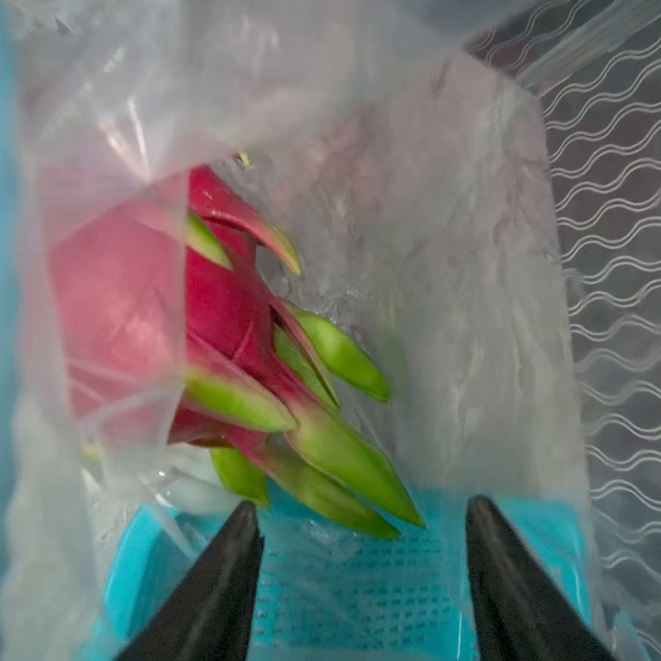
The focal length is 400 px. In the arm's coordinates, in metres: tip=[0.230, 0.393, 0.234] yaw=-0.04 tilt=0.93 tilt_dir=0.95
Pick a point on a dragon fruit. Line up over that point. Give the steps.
Dragon fruit: at (258, 409)
Spot straight below the gripper: (172, 453)
Error right in the image ~ -0.008 m (measured in the arm's xy plane; from this camera angle, the point appears right of the landing spot)
Error up in the image ~ 0.026 m
Image right, in the arm's axes = (cos(yaw), sin(yaw)) = (cos(-0.04), sin(-0.04)) = (0.999, -0.040)
Image up, in the arm's axes = (-sin(yaw), cos(yaw)) = (0.040, 0.999)
Move = error right * image right + error up * image up = -0.008 * (0.999, -0.040) + 0.026 * (0.040, 0.999) = (-0.007, 0.026) m
Goal = tip + move = (0.230, 0.393) + (-0.007, 0.026) = (0.223, 0.419) m
Distance to move = sqrt((-0.007)**2 + 0.026**2) = 0.027 m
Lined up to begin with (within 0.02 m)? 0.027 >= 0.02, so no
